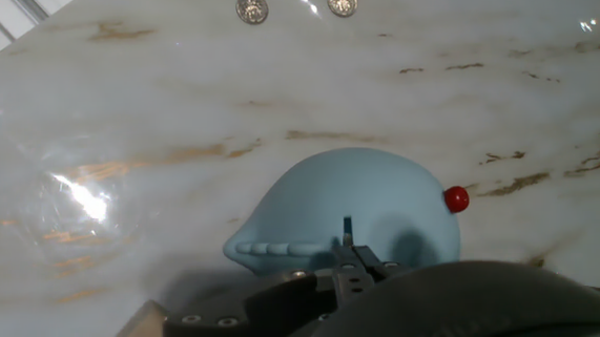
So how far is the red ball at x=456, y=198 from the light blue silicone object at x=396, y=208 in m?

0.034

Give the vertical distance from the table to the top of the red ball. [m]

0.112

